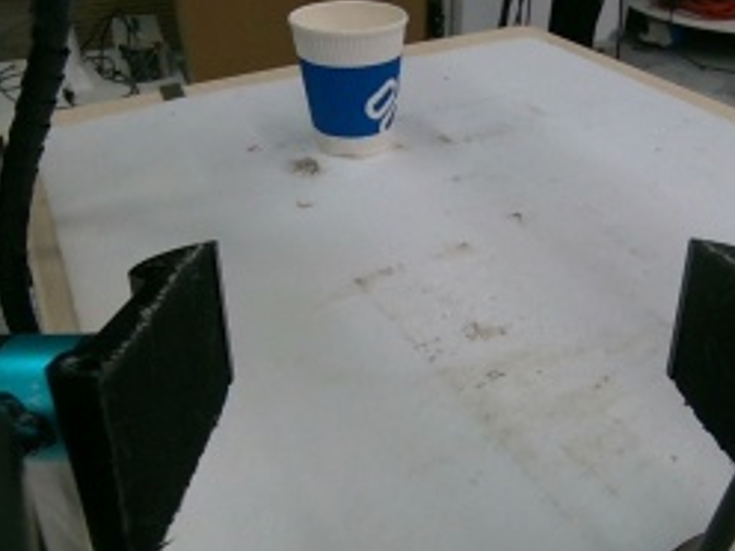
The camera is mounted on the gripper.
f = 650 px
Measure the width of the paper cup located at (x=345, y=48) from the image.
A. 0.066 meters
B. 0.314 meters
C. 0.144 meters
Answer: A.
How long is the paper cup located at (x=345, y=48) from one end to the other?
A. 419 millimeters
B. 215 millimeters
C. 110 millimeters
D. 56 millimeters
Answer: C.
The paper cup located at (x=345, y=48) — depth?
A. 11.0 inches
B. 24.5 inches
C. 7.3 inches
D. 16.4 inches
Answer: D.
